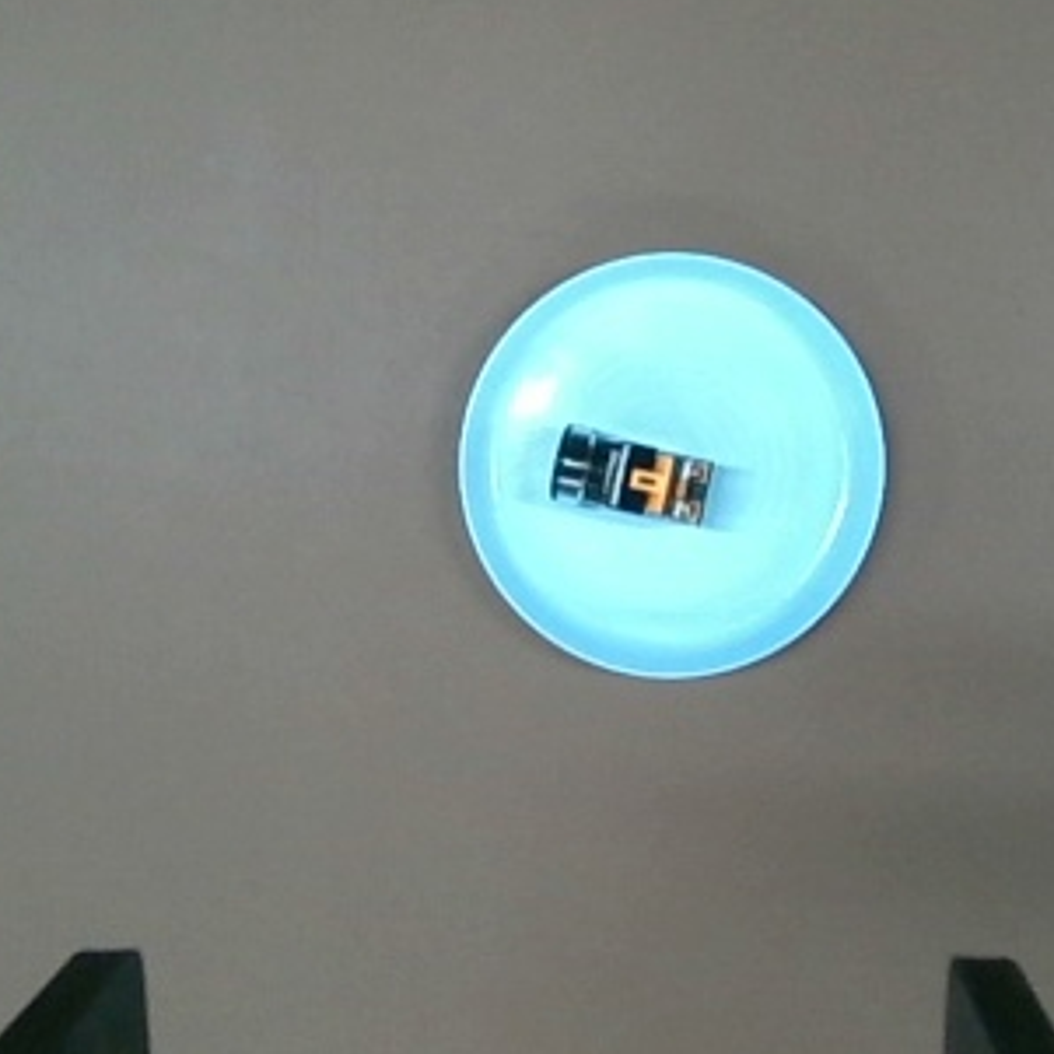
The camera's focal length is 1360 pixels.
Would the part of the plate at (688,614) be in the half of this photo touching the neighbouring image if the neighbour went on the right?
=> yes
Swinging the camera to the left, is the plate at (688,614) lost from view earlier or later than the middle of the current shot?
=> earlier
